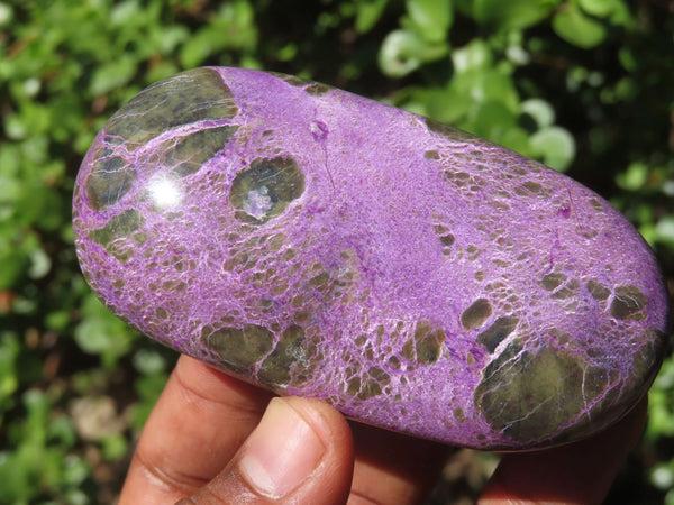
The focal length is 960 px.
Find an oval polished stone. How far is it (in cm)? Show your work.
Location: (370, 260)
Edge pixels: (82, 166), (662, 355)
Span in the image = sqrt((662 - 82)**2 + (355 - 166)**2) = 610 px
True span ~ 9.3 cm
Distance = focal length * true span / span in the image = 960 * 9.3 / 610 = 14.6 cm
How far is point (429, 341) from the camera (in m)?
0.14
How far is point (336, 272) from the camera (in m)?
0.15
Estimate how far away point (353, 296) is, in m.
0.15
